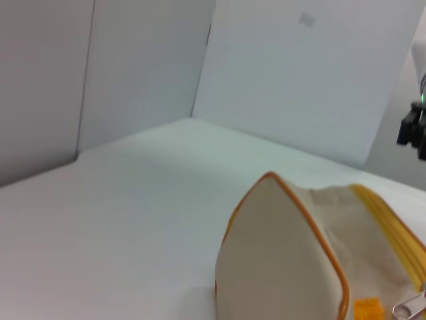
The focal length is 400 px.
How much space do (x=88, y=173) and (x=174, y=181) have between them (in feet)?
0.393

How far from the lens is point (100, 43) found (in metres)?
0.574

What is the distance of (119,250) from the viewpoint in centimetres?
40.6

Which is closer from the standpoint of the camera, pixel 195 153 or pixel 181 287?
pixel 181 287

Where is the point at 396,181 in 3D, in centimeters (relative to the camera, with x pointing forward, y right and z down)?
(92.8, 42.6, 4.4)

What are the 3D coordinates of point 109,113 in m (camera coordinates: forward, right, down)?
(0.650, -0.159, -0.077)

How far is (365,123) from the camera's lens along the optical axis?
848 mm

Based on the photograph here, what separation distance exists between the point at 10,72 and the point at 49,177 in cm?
13.8

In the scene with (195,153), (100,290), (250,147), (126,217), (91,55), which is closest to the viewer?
(100,290)

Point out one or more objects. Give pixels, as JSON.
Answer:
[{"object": "zipper", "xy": [393, 227]}, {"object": "bag", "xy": [286, 261]}]

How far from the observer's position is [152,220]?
0.475m

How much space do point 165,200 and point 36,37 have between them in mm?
245

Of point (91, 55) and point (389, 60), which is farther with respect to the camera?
point (389, 60)

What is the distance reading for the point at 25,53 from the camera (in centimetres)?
45.6

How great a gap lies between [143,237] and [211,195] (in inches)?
6.28

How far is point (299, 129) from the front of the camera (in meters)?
0.900

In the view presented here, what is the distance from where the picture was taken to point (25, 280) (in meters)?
0.339

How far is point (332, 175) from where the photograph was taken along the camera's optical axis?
78.5cm
